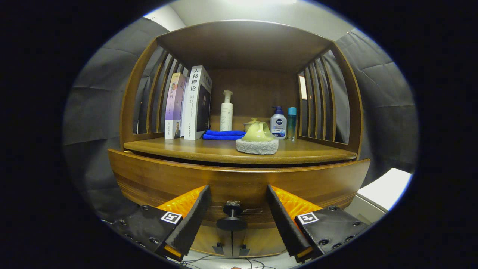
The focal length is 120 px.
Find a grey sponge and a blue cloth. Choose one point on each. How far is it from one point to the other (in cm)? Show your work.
Grey sponge: at (248, 147), depth ≈ 20.1 cm
Blue cloth: at (211, 133), depth ≈ 36.6 cm
Offset in the image plane ≈ 10.9 cm
Depth offset = 36.6 − 20.1 = 16.5 cm
Distance = √(offset in the image plane² + depth offset²) = √(10.9² + 16.5²) = 19.8 cm
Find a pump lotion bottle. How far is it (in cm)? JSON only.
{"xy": [226, 107], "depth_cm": 41.7}
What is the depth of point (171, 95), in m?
0.30
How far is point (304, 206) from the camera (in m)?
0.09
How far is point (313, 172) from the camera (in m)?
0.14
